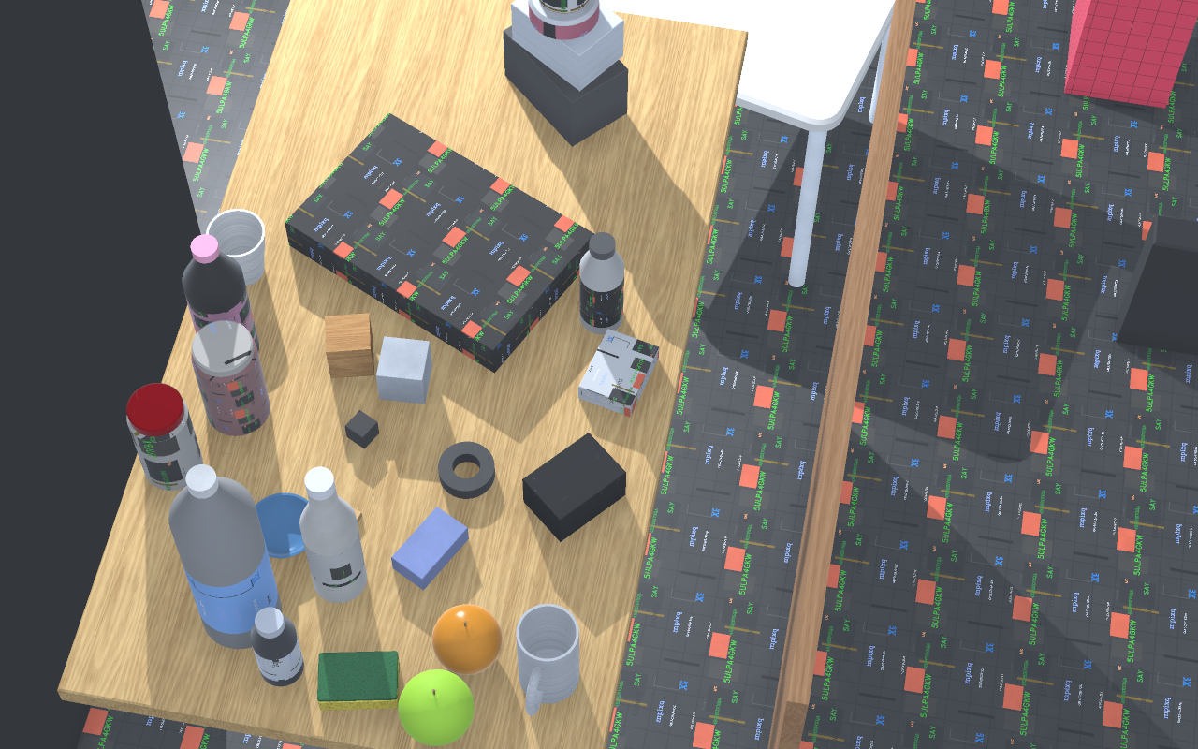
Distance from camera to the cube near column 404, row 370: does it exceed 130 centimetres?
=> yes
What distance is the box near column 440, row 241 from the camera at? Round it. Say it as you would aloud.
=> two hundred seventy centimetres
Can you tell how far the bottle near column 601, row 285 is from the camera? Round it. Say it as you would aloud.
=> two hundred sixty centimetres
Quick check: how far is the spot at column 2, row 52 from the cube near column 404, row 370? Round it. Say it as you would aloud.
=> sixty-one centimetres
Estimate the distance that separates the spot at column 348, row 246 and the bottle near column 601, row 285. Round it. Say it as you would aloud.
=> thirty-two centimetres
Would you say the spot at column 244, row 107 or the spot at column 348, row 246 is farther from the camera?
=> the spot at column 244, row 107
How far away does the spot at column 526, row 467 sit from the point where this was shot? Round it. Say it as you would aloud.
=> two hundred sixty centimetres
